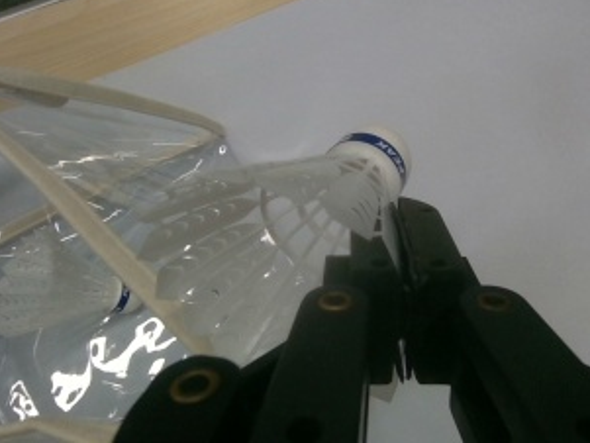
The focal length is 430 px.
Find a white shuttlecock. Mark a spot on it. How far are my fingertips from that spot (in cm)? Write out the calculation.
Where the fingertips would meet: at (385, 236), depth ≈ 11.4 cm
White shuttlecock: at (53, 289), depth ≈ 31.0 cm
Ahead = object depth − fingertip depth = 31.0 − 11.4 = 19.6 cm
Right of the fingertips ≈ -22.7 cm
Down from the fingertips ≈ 5.2 cm
Total distance = √(ahead² + right² + down²) = √(19.6² + (-22.7)² + 5.2²) = 30.4 cm
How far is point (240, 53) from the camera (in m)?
0.390
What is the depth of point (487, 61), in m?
0.440
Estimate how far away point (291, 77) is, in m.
0.393
